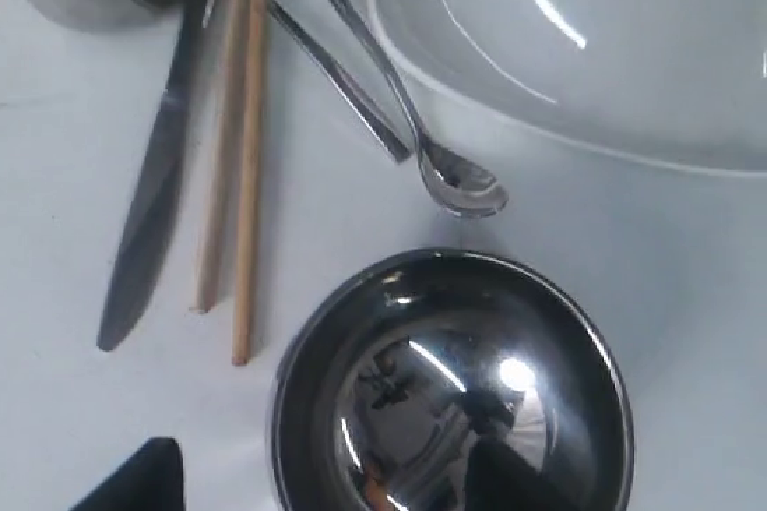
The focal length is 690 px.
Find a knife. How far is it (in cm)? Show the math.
Position in the image: (150, 217)
Opposite edges: (142, 171), (181, 182)
Apparent size = √((181 − 142)² + (182 − 171)²) = 41 px
True size ≈ 1.6 cm
Distance from the camera = focal length × true size ÷ apparent size = 690 × 1.6 ÷ 41 = 26.9 cm
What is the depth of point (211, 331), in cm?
26.4
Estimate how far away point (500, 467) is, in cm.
11.2
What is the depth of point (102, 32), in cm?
28.3
